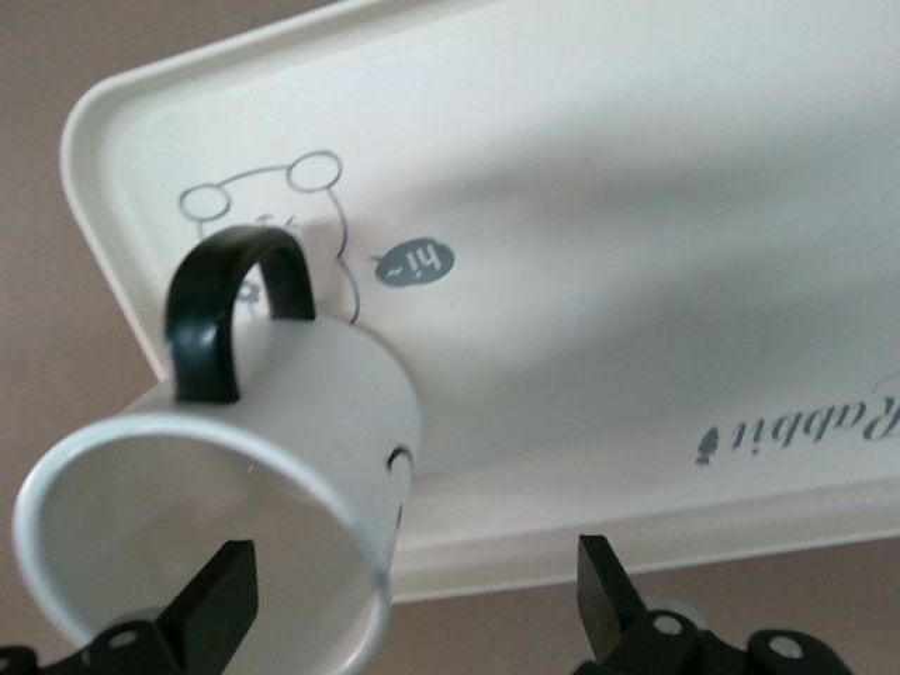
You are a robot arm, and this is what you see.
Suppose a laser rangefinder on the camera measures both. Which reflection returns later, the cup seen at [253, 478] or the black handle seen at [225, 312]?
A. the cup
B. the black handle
A
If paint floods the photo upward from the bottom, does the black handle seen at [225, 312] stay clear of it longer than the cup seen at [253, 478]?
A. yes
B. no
A
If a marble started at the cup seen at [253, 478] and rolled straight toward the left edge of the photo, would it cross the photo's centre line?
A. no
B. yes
A
